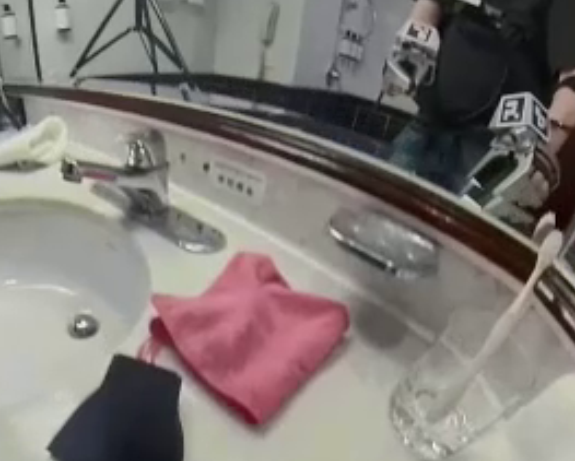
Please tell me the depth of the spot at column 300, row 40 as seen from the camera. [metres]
Close to 1.872 m.
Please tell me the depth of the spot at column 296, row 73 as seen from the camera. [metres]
Close to 1.950 m.
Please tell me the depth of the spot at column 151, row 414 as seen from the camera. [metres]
Close to 0.157 m.
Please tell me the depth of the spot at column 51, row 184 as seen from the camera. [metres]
Close to 0.486 m.
